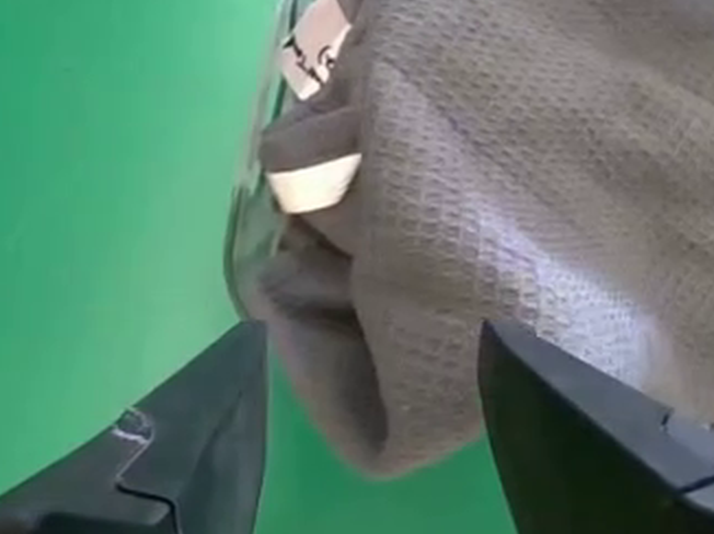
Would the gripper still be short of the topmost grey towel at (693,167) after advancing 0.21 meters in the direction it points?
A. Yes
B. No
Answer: B
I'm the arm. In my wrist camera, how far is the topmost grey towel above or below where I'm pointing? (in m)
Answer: Up: 0.007 meters
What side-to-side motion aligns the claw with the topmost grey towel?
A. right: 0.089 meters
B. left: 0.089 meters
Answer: A
